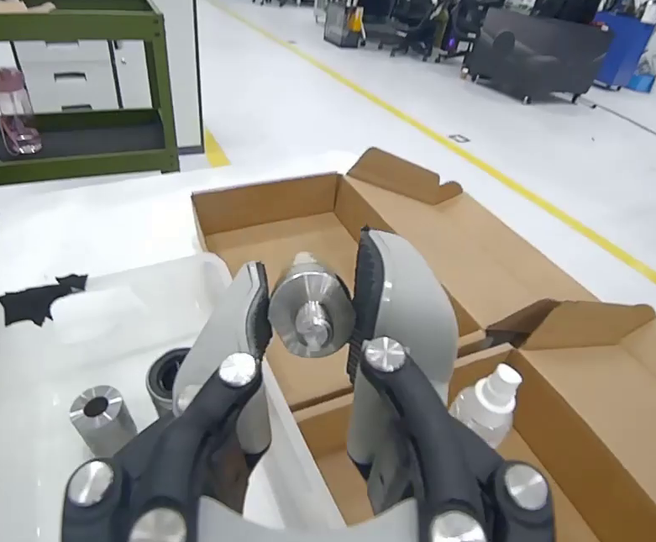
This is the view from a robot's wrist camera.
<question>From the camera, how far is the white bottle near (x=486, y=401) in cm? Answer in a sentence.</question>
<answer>It's about 25.8 centimetres away.</answer>
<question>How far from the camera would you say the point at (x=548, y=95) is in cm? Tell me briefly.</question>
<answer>Roughly 375.7 centimetres from the viewpoint.</answer>
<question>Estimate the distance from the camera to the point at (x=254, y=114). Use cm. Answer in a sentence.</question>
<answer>I'd estimate 250.9 centimetres.</answer>
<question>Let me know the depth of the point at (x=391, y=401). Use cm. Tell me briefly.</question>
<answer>Depth: 8.5 centimetres.</answer>
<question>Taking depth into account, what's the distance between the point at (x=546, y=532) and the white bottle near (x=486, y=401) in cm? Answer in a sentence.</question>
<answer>My estimate is 20.9 centimetres.</answer>
